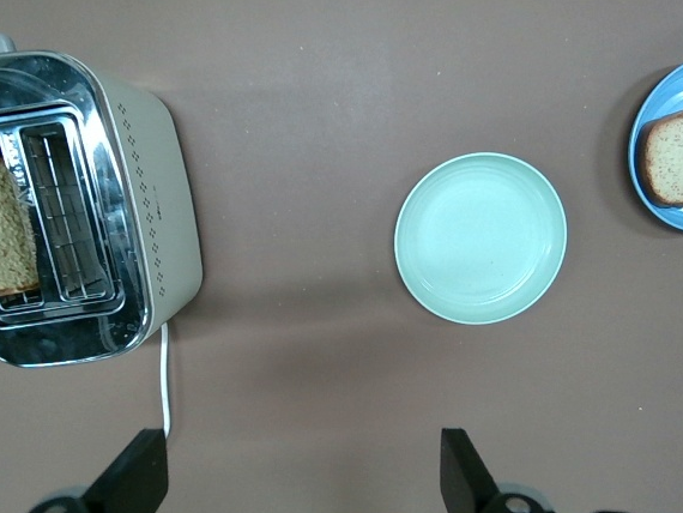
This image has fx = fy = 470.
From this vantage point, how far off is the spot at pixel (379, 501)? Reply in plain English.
Approximately 61.4 centimetres.
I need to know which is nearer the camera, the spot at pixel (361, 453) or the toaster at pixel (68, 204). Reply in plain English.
It's the toaster at pixel (68, 204).
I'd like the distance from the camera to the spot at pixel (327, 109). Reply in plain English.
Roughly 52.8 centimetres.
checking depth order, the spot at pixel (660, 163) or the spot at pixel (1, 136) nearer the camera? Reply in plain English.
Looks like the spot at pixel (1, 136).
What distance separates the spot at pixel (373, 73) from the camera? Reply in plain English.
52.2 centimetres from the camera.
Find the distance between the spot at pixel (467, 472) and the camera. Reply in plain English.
12.0 centimetres.
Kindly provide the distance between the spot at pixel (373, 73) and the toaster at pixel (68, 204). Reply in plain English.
I'd say 33.9 centimetres.
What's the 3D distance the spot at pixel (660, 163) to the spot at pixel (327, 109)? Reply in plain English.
The distance is about 37.9 centimetres.
